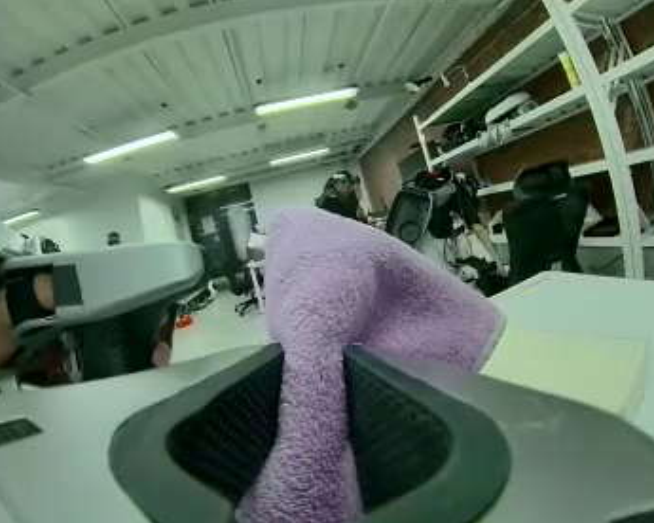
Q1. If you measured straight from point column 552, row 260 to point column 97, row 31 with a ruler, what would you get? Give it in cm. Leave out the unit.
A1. 344

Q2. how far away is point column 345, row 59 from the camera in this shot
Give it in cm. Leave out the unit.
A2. 289

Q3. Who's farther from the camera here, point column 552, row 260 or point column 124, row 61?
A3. point column 124, row 61

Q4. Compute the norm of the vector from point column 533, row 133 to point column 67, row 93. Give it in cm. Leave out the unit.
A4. 459

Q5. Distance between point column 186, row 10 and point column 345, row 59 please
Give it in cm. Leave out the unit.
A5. 200

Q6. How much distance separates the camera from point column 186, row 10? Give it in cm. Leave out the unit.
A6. 149

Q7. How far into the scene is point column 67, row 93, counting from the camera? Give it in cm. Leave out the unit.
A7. 189

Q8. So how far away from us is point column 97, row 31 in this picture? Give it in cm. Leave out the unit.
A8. 137

